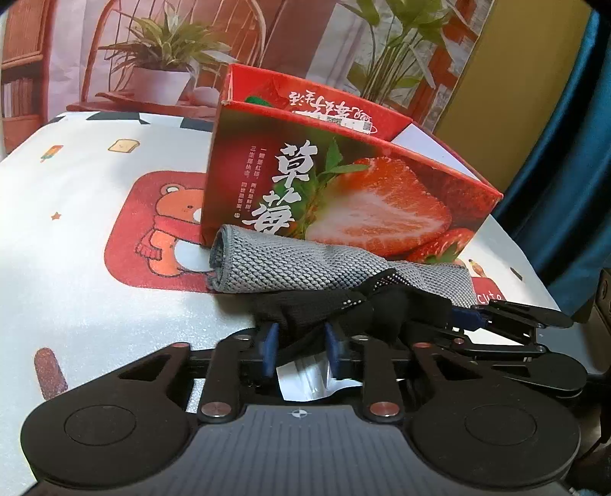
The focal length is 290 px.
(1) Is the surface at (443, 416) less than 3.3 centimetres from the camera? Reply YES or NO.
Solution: NO.
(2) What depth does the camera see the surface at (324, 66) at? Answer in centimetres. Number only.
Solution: 54.3
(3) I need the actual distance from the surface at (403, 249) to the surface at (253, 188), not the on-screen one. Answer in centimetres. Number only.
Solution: 16.7
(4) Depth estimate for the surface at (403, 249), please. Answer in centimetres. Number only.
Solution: 28.3
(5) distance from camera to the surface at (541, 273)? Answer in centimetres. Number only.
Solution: 48.3
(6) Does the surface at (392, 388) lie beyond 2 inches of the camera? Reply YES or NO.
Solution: YES.
